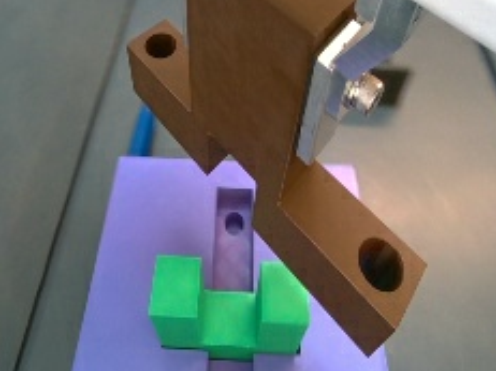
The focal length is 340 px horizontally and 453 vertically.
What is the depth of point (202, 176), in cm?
32.0
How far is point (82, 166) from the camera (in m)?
0.392
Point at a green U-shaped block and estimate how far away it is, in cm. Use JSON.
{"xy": [183, 314], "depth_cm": 20.6}
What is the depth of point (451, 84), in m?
0.454
